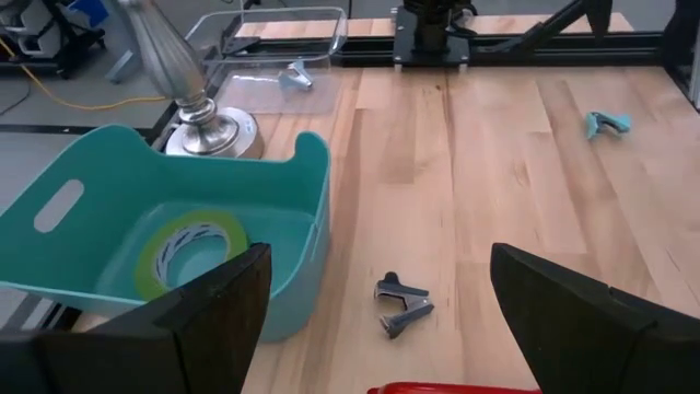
Estimate how far the green tape roll at column 198, row 224 sits to the left or right of the gripper tips. Tell me briefly. -> 18.7cm to the left or so.
Which way is the teal plastic bin at column 69, row 263, left or right of the gripper jaws? Answer in a sentence. -> For the teal plastic bin at column 69, row 263, it's left.
What's the along-axis gap between the gripper tips and the green tape roll at column 198, row 224? Tell me briefly. -> Approx. 27.0cm.
